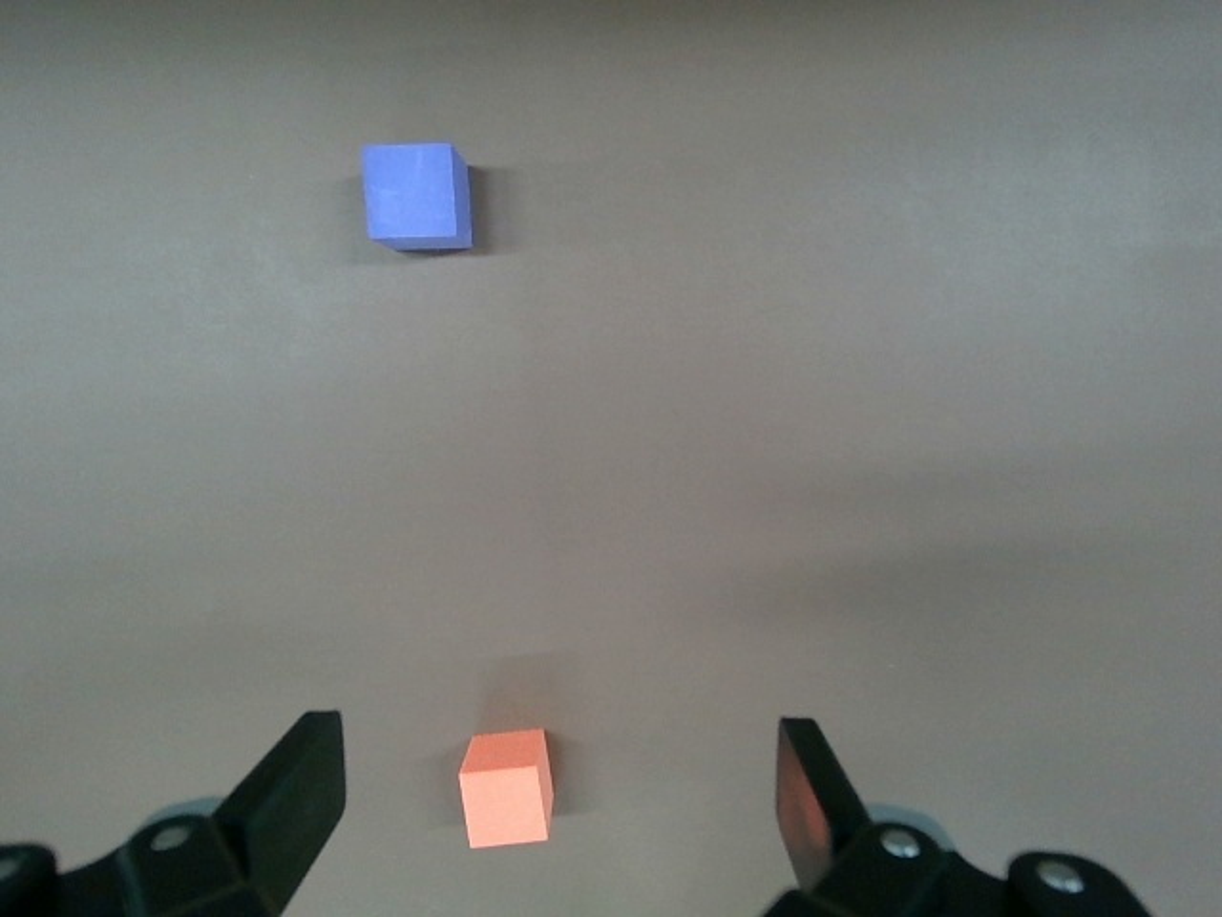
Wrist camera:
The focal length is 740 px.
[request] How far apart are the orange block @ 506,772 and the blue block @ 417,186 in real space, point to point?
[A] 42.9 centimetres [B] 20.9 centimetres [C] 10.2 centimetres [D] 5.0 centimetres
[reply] [A]
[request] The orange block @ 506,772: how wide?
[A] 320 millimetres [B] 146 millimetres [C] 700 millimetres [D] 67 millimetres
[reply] [D]
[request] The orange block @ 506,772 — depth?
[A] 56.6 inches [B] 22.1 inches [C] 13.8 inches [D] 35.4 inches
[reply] [B]
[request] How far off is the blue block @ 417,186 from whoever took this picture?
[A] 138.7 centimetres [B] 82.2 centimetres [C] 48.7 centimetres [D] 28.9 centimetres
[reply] [C]
